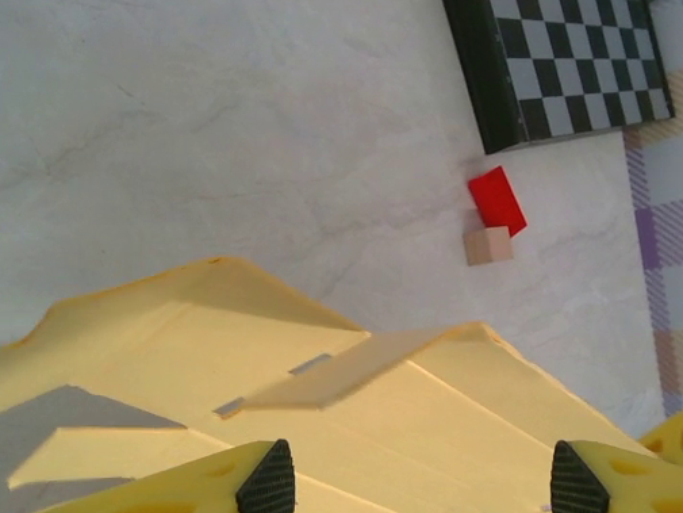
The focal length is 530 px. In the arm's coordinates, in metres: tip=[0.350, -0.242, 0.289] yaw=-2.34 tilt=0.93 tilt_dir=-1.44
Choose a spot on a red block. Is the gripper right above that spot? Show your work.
Red block: at (498, 205)
Going straight down, the gripper lands at: (176, 426)
Offset right in the picture ≈ 0.296 m
Offset up in the picture ≈ 0.180 m
Picture right, in the arm's axes = (cos(yaw), sin(yaw)) = (cos(-2.34), sin(-2.34)) = (-0.696, -0.718)
Picture up, in the arm's axes = (-sin(yaw), cos(yaw)) = (0.718, -0.696)
Move = offset right × picture right + offset up × picture up = 0.296 × (-0.696, -0.718) + 0.180 × (0.718, -0.696) = (-0.077, -0.338) m
New position = tip + move = (0.350, -0.242) + (-0.077, -0.338) = (0.273, -0.580) m
Distance to move = √((-0.077)² + (-0.338)²) = 0.347 m
Lined up (within 0.02 m)? 0.347 ≥ 0.02, so no
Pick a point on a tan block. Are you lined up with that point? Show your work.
Tan block: at (488, 245)
Going straight down, the gripper lands at: (176, 426)
Offset right in the picture ≈ 0.273 m
Offset up in the picture ≈ 0.136 m
Picture right, in the arm's axes = (cos(yaw), sin(yaw)) = (cos(-2.34), sin(-2.34)) = (-0.696, -0.718)
Picture up, in the arm's axes = (-sin(yaw), cos(yaw)) = (0.718, -0.696)
Move = offset right × picture right + offset up × picture up = 0.273 × (-0.696, -0.718) + 0.136 × (0.718, -0.696) = (-0.092, -0.291) m
New position = tip + move = (0.350, -0.242) + (-0.092, -0.291) = (0.258, -0.533) m
Distance to move = √((-0.092)² + (-0.291)²) = 0.305 m
Lined up (within 0.02 m)? 0.305 ≥ 0.02, so no
